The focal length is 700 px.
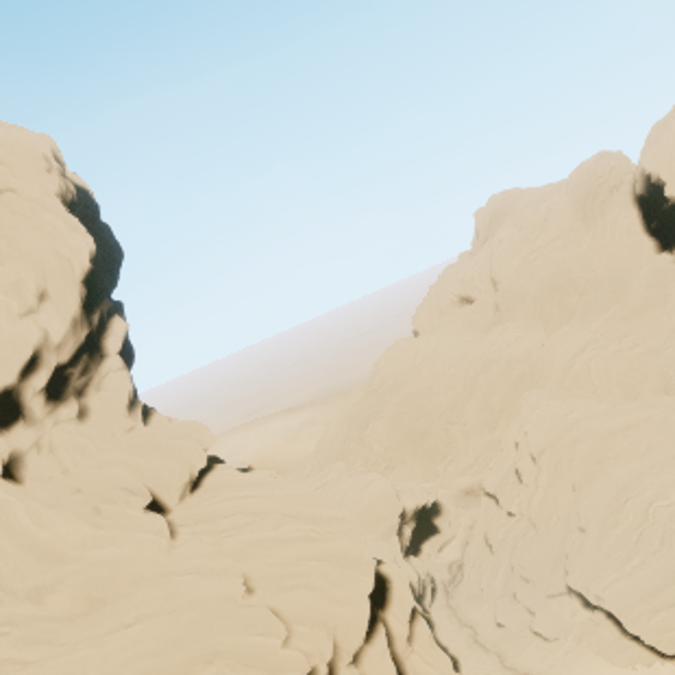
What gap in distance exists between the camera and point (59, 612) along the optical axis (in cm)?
2765

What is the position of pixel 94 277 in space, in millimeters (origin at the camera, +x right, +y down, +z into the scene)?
(-11853, -2600, 35627)

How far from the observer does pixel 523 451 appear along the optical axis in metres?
54.0

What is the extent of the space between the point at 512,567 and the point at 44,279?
127 feet

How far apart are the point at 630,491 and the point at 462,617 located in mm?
16937

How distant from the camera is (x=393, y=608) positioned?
32.1 m

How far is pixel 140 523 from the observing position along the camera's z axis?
30.8m

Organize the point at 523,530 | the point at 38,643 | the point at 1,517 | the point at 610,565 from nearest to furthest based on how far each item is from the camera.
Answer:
the point at 38,643 < the point at 1,517 < the point at 610,565 < the point at 523,530

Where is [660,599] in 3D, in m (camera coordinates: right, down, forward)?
(19.72, 16.06, 39.67)

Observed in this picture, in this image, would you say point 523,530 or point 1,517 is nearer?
point 1,517

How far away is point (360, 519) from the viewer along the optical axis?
55692 mm

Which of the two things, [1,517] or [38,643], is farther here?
[1,517]

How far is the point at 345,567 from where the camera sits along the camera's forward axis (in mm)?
30420

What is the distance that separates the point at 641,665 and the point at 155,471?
99.9 ft

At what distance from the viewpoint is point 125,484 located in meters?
31.8

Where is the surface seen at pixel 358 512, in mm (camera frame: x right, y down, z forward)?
(1803, 14753, 55873)

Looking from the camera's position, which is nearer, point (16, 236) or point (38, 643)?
point (38, 643)

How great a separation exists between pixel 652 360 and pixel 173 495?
61192mm

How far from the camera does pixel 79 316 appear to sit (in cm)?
3414

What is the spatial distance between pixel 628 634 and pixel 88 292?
36646 millimetres

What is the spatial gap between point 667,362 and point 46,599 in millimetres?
67790

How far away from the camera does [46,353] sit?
106 ft

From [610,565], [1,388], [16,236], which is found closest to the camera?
[1,388]
